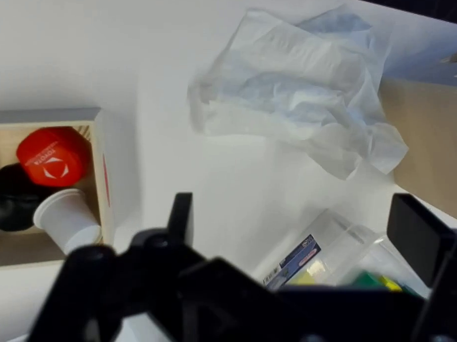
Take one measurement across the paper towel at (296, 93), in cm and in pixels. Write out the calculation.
Actual span ≈ 20.0 cm
Endpoints: (188, 98), (377, 90)
Span in pixels = sqrt((377 - 188)^2 + (98 - 90)^2) = 189 px
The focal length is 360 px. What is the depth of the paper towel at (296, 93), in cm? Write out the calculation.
Depth = focal length * actual span / span in pixels = 360 * 20.0 / 189 = 38.1 cm
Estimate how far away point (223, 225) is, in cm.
42.8
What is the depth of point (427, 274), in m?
0.131
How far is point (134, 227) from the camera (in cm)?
40.6
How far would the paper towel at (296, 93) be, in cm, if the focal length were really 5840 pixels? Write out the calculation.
Depth = focal length * actual span / span in pixels = 5840 * 20.0 / 189 = 618.0 cm
